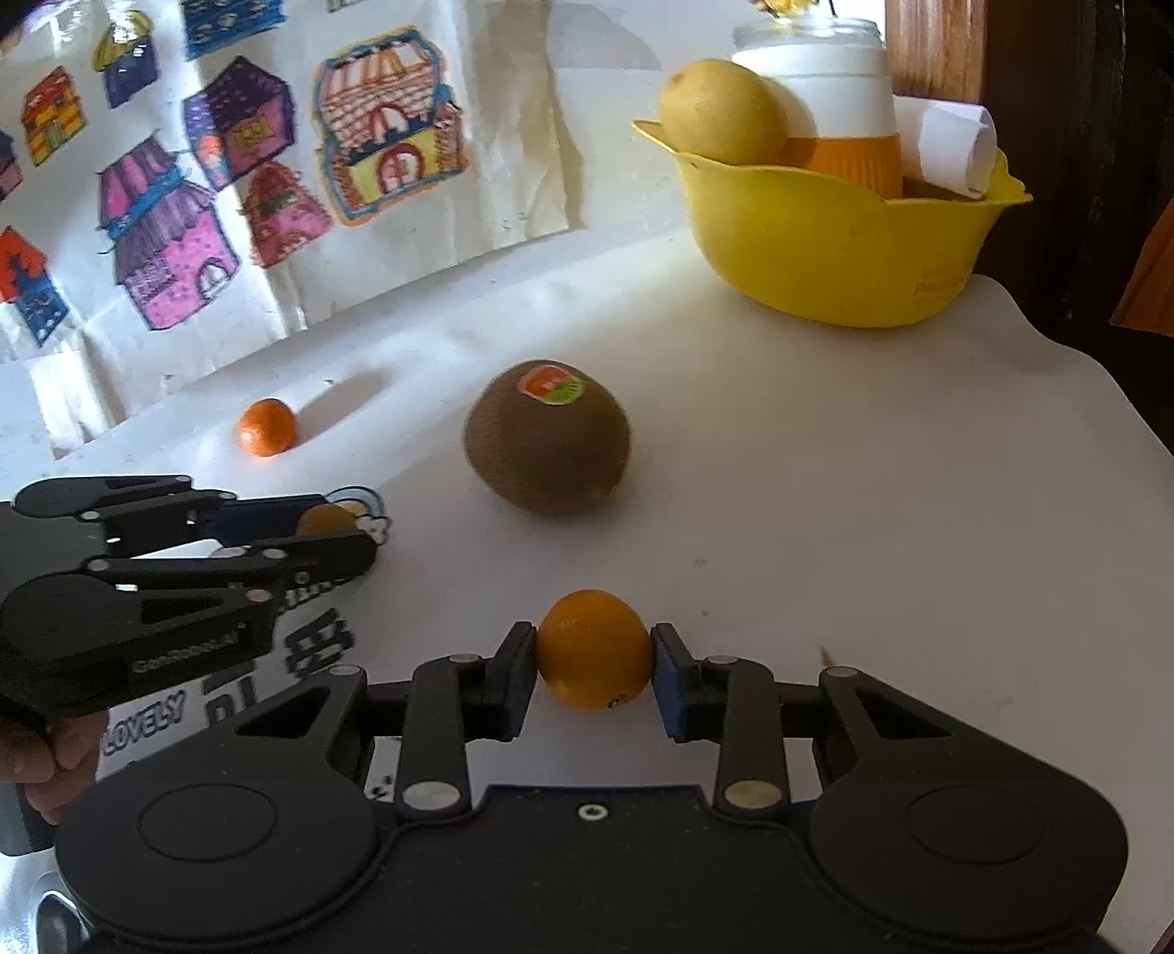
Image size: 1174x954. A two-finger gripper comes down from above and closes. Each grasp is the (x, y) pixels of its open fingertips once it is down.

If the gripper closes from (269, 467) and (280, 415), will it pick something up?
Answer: Yes

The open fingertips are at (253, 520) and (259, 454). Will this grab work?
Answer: No

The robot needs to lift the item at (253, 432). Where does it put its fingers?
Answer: [[233, 452], [321, 426]]

